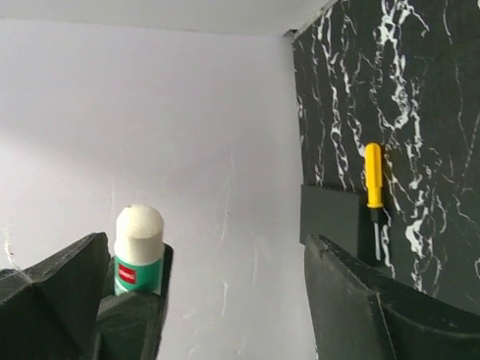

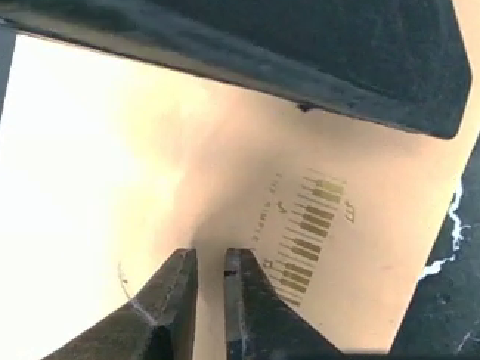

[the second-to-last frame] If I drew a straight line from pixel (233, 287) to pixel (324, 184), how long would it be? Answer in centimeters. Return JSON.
{"result_cm": 23.7}
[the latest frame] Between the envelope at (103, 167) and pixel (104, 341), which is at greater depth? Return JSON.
{"result": "envelope at (103, 167)"}
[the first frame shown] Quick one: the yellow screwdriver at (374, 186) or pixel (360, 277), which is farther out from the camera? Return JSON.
{"result": "yellow screwdriver at (374, 186)"}
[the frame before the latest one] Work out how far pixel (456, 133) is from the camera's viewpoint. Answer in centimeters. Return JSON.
{"result_cm": 44.1}
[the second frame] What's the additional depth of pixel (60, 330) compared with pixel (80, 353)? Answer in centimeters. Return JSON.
{"result_cm": 8.7}
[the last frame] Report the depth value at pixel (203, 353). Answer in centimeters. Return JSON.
{"result_cm": 15.9}
